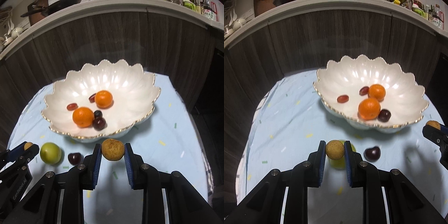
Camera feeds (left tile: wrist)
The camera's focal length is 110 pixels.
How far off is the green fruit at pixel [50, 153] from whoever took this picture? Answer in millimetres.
Around 171 millimetres.

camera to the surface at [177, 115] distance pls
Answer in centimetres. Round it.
Around 23 centimetres.

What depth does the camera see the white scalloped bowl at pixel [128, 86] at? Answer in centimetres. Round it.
Looks like 31 centimetres.

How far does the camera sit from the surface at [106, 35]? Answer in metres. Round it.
Estimated at 0.40 metres.

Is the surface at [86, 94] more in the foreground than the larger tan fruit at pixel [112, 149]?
no

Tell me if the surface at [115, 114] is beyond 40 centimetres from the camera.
no

